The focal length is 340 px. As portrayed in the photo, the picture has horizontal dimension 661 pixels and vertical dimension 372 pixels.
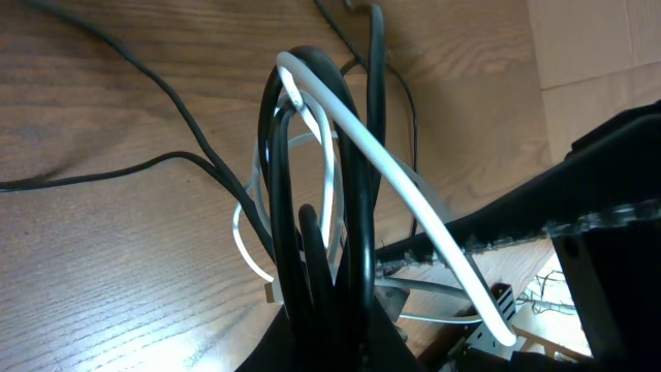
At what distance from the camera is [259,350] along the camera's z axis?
0.199 ft

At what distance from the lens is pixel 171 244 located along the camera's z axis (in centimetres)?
27.5

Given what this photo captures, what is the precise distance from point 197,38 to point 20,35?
0.390 feet

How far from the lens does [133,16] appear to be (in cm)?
26.3

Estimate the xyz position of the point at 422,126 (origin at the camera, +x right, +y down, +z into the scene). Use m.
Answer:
(0.133, -0.089, 0.497)

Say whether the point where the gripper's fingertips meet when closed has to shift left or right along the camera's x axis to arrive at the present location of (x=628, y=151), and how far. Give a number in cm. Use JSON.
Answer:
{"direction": "right", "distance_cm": 6.7}

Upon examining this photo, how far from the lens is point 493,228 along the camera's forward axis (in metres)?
0.083

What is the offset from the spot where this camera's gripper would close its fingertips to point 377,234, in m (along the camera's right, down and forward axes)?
(0.058, 0.027, 0.332)

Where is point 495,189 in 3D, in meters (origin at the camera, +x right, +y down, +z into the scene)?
(0.308, 0.006, 0.634)

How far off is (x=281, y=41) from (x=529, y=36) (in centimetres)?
68.9

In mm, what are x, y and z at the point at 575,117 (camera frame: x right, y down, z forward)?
(559, -159, 765)

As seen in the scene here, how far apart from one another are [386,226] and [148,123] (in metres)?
0.296

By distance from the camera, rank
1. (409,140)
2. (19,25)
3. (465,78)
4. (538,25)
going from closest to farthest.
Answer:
(19,25), (409,140), (465,78), (538,25)

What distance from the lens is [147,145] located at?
26.6cm

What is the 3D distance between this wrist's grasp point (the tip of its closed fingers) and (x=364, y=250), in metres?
0.032

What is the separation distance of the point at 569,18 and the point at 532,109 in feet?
0.656

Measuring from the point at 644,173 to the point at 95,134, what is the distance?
30.0cm

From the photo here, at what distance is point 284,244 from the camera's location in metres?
0.077

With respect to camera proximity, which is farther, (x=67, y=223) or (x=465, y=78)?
(x=465, y=78)

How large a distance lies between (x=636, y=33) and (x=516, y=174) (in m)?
0.346

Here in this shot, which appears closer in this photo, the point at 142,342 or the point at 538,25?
the point at 142,342

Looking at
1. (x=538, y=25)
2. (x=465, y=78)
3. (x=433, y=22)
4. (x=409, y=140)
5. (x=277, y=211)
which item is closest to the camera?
(x=277, y=211)

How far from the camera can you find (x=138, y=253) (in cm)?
26.0

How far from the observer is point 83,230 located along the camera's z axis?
0.782ft

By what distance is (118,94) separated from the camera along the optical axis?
0.255 metres

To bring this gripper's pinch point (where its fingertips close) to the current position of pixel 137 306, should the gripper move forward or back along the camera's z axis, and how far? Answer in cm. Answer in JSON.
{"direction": "forward", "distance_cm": 16.3}

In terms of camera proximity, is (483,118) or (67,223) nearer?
(67,223)
